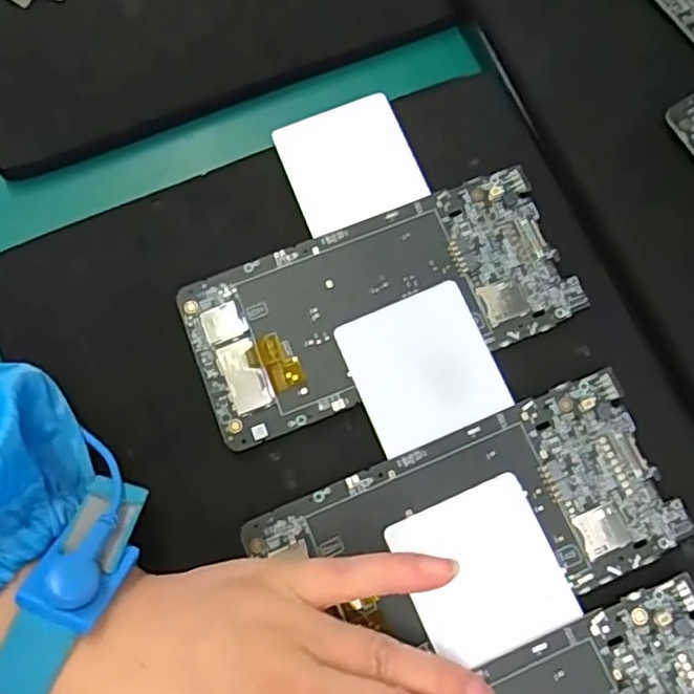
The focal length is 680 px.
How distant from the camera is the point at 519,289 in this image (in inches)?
11.06

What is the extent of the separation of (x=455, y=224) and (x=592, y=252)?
0.06 meters

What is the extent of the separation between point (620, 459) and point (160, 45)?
0.29m

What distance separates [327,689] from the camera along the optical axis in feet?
0.68

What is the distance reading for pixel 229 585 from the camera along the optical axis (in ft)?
0.74

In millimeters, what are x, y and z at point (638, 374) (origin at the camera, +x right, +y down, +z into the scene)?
(116, 11, 271)

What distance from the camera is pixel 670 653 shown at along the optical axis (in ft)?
0.79

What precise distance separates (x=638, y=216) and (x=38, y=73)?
0.30 metres

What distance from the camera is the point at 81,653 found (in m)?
0.21

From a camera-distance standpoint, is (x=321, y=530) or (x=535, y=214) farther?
(x=535, y=214)

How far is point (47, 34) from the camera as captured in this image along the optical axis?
13.87 inches

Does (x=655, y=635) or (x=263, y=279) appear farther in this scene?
(x=263, y=279)

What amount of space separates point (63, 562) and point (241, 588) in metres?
0.06

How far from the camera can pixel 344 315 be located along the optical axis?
0.28 metres

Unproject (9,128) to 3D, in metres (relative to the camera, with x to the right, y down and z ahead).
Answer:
(-0.163, -0.106, 0.330)

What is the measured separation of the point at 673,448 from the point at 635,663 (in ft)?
0.26

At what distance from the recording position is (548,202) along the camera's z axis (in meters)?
0.29

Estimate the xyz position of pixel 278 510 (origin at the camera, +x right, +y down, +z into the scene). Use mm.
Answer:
(-26, 62, 260)

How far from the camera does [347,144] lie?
0.31m

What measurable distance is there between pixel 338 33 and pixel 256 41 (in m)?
0.04

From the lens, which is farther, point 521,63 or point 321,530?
point 521,63
